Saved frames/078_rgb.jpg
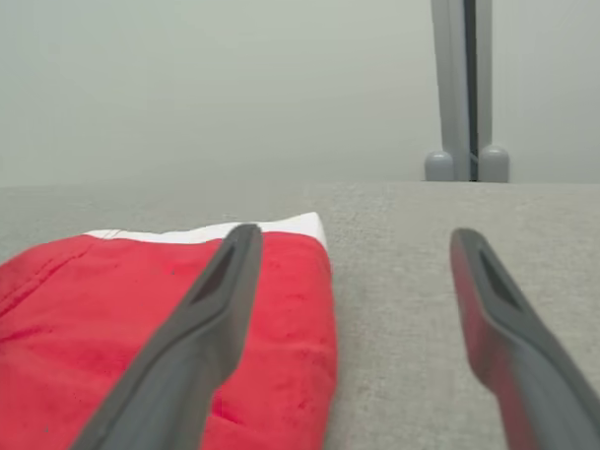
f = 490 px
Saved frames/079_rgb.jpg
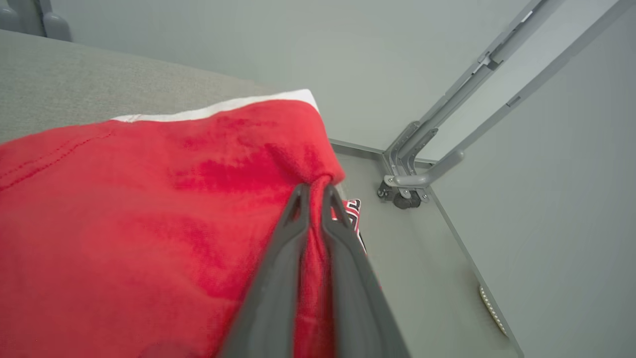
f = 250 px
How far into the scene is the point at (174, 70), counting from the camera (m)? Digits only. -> 0.294
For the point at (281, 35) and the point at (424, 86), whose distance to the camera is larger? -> point at (424, 86)
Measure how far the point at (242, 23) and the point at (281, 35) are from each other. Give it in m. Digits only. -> 0.086
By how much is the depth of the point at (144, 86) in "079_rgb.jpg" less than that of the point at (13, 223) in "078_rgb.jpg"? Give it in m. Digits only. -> 0.199
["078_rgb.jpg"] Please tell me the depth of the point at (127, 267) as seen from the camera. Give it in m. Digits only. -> 0.243
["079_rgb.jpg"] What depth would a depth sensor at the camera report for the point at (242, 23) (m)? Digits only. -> 0.517
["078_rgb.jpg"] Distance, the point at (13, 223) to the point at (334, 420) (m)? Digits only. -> 0.373
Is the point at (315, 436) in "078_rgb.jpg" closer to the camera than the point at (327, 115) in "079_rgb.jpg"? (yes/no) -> yes
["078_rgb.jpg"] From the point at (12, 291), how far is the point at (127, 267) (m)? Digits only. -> 0.048
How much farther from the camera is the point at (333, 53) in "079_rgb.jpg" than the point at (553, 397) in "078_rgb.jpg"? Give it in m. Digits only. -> 0.531
